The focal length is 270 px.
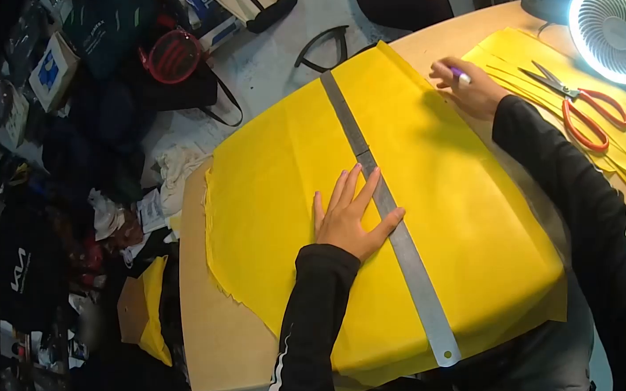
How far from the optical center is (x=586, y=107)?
237 mm

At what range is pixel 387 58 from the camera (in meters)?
0.522

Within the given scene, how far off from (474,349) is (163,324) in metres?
1.374

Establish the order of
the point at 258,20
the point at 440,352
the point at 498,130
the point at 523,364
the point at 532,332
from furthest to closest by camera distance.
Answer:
1. the point at 258,20
2. the point at 532,332
3. the point at 523,364
4. the point at 498,130
5. the point at 440,352

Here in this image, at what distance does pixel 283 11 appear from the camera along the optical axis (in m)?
0.935

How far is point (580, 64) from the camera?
0.869 ft

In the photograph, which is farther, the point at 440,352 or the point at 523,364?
the point at 523,364

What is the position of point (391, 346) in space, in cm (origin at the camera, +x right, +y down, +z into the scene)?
(9.0, 18.3, 28.3)

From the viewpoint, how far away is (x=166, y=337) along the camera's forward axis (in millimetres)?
1114

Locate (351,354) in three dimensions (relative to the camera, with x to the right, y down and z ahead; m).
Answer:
(0.043, 0.197, 0.294)

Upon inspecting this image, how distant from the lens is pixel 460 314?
24.5 cm

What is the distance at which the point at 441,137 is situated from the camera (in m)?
0.361

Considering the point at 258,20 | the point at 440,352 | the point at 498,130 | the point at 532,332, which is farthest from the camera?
the point at 258,20

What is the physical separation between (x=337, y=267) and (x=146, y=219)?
1540mm

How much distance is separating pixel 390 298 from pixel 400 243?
71mm

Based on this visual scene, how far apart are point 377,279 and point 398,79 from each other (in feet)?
1.215

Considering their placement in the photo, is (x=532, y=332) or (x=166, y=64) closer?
(x=532, y=332)

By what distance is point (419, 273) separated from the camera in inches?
11.64

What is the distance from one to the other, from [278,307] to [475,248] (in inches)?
11.36

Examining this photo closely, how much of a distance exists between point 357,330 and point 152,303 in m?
1.266

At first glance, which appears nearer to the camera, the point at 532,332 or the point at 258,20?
the point at 532,332

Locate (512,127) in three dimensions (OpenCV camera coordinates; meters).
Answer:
(0.239, -0.094, 0.261)

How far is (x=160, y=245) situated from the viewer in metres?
1.492
